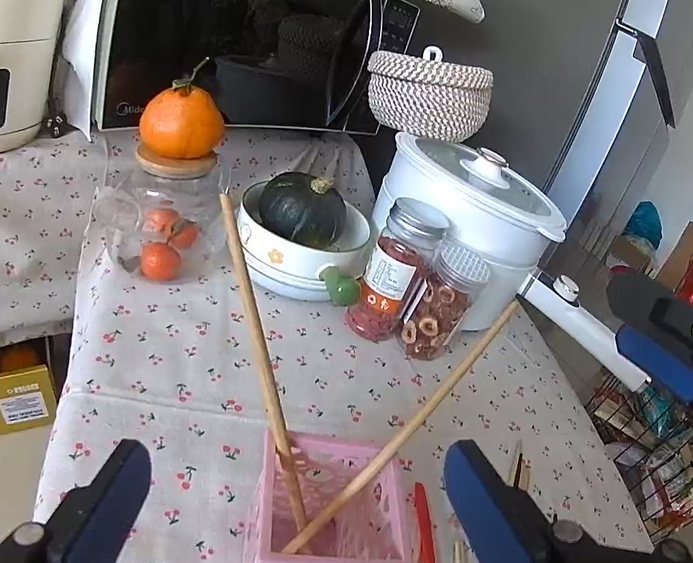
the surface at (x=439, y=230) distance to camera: 15in
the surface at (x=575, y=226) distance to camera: 27in
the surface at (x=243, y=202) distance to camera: 17in
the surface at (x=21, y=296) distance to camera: 17in
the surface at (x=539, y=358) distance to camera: 21in
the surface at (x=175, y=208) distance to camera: 15in
